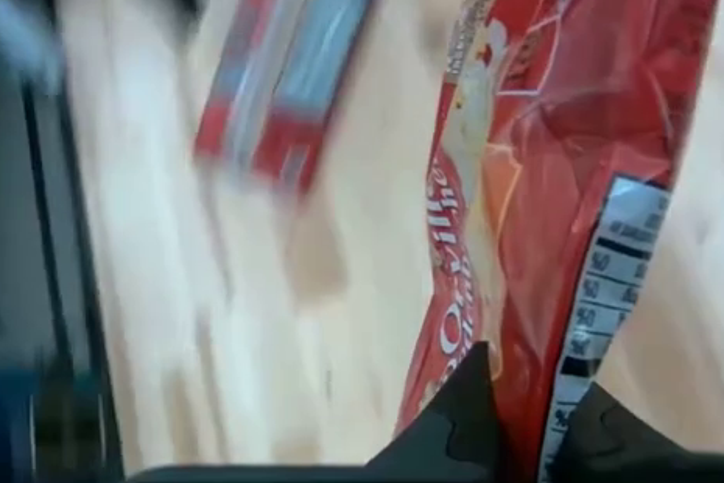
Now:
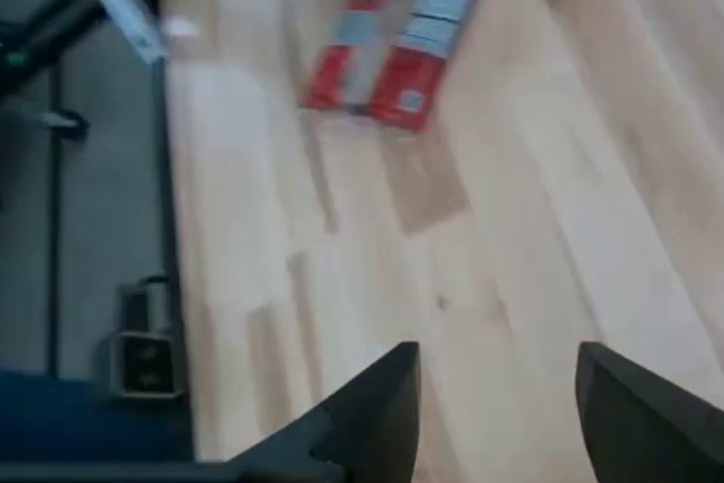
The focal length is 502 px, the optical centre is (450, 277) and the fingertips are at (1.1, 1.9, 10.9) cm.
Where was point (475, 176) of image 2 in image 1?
[357, 248]
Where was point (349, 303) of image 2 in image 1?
[249, 378]
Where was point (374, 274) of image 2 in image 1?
[270, 348]
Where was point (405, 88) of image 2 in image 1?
[288, 147]
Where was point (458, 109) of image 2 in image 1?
[343, 173]
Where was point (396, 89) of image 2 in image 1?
[279, 149]
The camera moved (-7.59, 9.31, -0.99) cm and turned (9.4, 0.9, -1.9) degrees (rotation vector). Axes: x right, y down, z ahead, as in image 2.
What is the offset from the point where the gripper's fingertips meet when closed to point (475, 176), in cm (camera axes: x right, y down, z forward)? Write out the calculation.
Same point in image 1: (357, 248)
Lens distortion: small
With the camera's turn undone = (357, 248) rotated by (-9.4, -0.9, 1.9) degrees = (348, 327)
Disparity in y = 327 - 176 = 151 px
Pixels from centre = 327 - 277 = 50 px
Depth = (focal length * move down - pixels from centre * move ahead) / disparity = (502 * 9.31 - 50 * (-0.99)) / 151 = (4673.62 - (-49.5)) / 151 = 4723.12 / 151 = 31.3 cm
Right of the camera = (x - centre x) * depth / focal length = (475 - 450) * 31.3 / 502 = 1.6 cm
Down from the camera = (y - centre y) * depth / focal length = (176 - 277) * 31.3 / 502 = -6.3 cm
From the fingertips = (right, down, depth) - fingertips = (1.6, -6.3, 31.3) - (1.1, 1.9, 10.9) = (0.5, -8.2, 20.4) cm
Between the fingers? no
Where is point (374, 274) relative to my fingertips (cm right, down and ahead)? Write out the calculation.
Same point in image 1: (270, 348)
Lens distortion: small
With the camera's turn undone = (270, 348) rotated by (-9.4, -0.9, 1.9) degrees = (250, 429)
Disparity in y = 429 - 274 = 155 px
Pixels from centre = 429 - 277 = 152 px
Depth = (focal length * move down - pixels from centre * move ahead) / disparity = (502 * 9.31 - 152 * (-0.99)) / 155 = (4673.62 - (-150.48)) / 155 = 4824.1 / 155 = 31.1 cm
Right of the camera = (x - centre x) * depth / focal length = (374 - 450) * 31.1 / 502 = -4.7 cm
Down from the camera = (y - centre y) * depth / focal length = (274 - 277) * 31.1 / 502 = -0.2 cm
From the fingertips = (right, down, depth) - fingertips = (-4.7, -0.2, 31.1) - (1.1, 1.9, 10.9) = (-5.8, -2.1, 20.2) cm
Between the fingers? no
